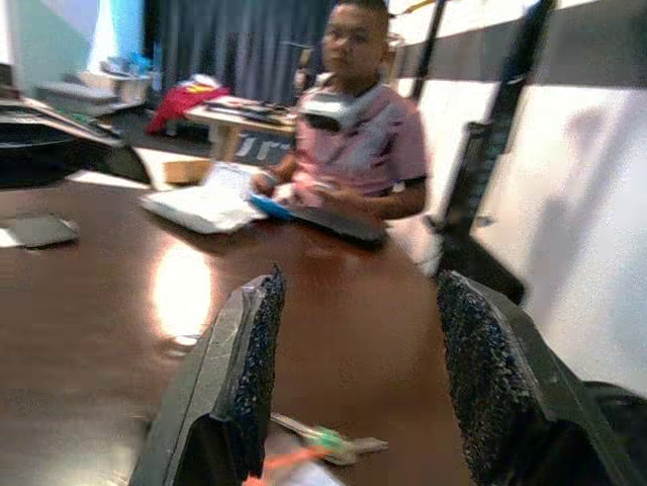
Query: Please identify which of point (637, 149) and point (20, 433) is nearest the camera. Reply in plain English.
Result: Between point (637, 149) and point (20, 433), the one more in the foreground is point (20, 433).
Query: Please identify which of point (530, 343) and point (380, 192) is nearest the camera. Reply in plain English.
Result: Between point (530, 343) and point (380, 192), the one more in the foreground is point (530, 343).
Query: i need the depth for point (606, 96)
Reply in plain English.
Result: The estimated depth of point (606, 96) from the camera is 91 cm.
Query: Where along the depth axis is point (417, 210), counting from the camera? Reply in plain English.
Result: In this image, the depth of point (417, 210) is roughly 102 cm.
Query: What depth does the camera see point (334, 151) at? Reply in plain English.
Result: In this image, the depth of point (334, 151) is roughly 102 cm.
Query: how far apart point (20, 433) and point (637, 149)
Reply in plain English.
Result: The 3D distance between point (20, 433) and point (637, 149) comes to 103 cm.
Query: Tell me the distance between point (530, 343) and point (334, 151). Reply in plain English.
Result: Between point (530, 343) and point (334, 151), the distance is 98 cm.
